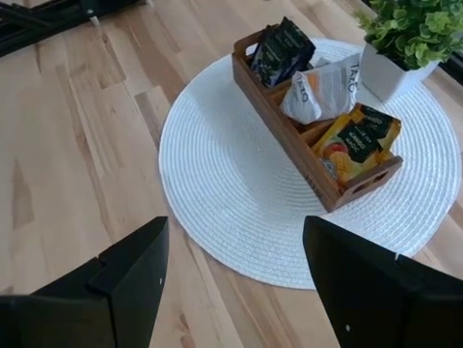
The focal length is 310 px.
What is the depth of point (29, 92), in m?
0.518
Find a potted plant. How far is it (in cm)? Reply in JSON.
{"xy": [413, 38], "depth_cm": 32.4}
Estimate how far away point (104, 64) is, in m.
0.525
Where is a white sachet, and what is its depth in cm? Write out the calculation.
Location: (320, 96)
Opposite edges: (281, 105), (358, 81)
Apparent span = sqrt((358 - 281)**2 + (105 - 81)**2) = 81 px
True span ~ 8.9 cm
Distance = focal length * true span / apparent span = 310 * 8.9 / 81 = 34.1 cm
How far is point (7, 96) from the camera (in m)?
0.521
